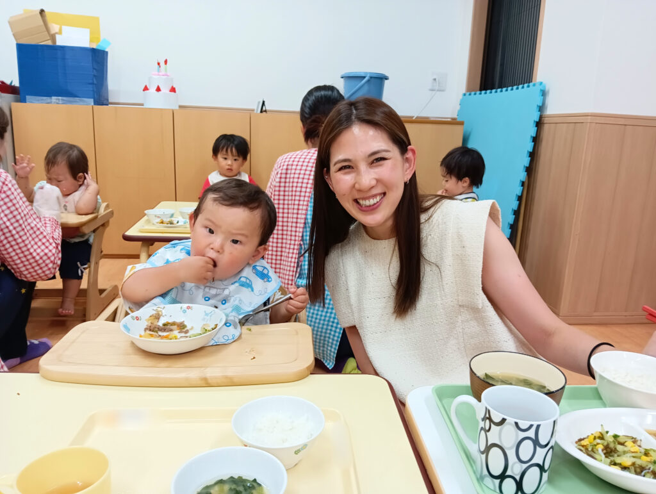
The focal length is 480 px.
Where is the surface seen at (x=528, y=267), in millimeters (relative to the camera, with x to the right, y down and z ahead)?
(1553, 159, 3719)

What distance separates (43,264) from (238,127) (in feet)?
8.50

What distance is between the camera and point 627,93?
303 cm

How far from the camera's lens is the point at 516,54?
4.28 metres

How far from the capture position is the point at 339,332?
188 cm

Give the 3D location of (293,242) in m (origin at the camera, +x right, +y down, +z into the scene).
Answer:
(-0.18, -0.02, 2.44)

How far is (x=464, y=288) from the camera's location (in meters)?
1.18

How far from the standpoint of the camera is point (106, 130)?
429cm

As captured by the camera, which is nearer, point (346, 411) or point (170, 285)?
point (346, 411)

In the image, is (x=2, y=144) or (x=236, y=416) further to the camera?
(x=2, y=144)

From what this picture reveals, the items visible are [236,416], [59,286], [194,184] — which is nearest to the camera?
[236,416]

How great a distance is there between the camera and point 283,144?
177 inches

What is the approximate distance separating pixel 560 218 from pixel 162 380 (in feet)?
10.2

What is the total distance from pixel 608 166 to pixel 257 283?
8.90 ft

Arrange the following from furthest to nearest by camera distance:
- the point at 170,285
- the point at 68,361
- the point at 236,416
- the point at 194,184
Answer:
1. the point at 194,184
2. the point at 170,285
3. the point at 68,361
4. the point at 236,416

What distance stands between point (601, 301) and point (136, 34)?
184 inches

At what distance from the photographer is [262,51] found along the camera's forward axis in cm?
483

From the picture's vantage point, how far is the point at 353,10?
4.85 m

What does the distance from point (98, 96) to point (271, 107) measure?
5.30 ft

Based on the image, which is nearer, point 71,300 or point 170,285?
point 170,285

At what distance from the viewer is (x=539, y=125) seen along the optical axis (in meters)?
3.57

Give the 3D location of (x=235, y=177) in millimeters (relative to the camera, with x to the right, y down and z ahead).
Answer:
(-836, -631, 4344)

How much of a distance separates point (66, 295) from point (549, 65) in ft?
12.1
